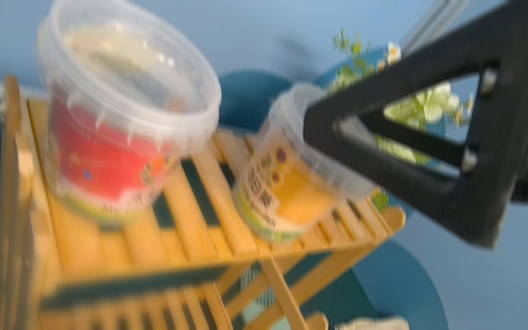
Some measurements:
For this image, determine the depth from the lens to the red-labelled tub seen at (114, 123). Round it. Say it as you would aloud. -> eleven centimetres
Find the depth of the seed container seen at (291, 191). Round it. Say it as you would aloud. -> eighteen centimetres
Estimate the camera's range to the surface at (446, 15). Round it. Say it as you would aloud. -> seventy-four centimetres
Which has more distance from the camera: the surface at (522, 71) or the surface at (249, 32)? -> the surface at (249, 32)
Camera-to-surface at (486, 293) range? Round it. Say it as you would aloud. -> sixty-four centimetres
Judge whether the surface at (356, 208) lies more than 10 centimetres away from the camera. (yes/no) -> yes
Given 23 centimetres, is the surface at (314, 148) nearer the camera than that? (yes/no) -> yes
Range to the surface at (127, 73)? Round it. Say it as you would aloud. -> thirteen centimetres
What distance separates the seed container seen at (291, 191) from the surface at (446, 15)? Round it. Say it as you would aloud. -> sixty-nine centimetres
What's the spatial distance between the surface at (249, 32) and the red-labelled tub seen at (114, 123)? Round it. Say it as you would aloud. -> fifty-one centimetres
